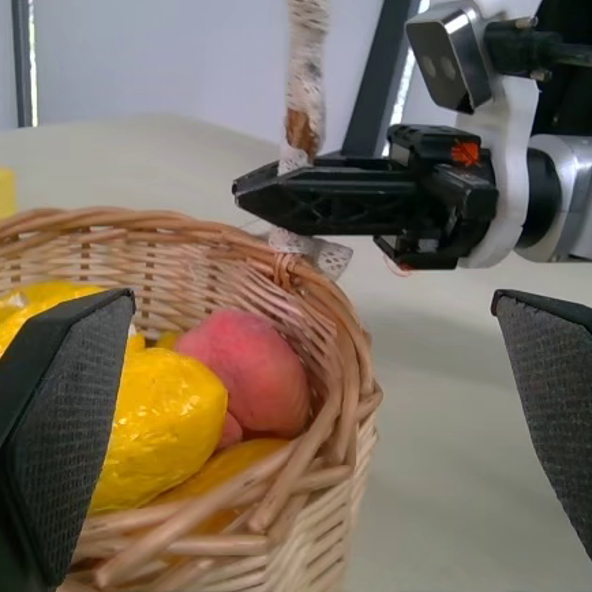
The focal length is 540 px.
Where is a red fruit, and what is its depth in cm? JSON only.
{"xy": [261, 371], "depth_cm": 21.4}
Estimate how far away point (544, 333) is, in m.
0.084
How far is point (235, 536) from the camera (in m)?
0.125
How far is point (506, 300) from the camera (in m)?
0.098
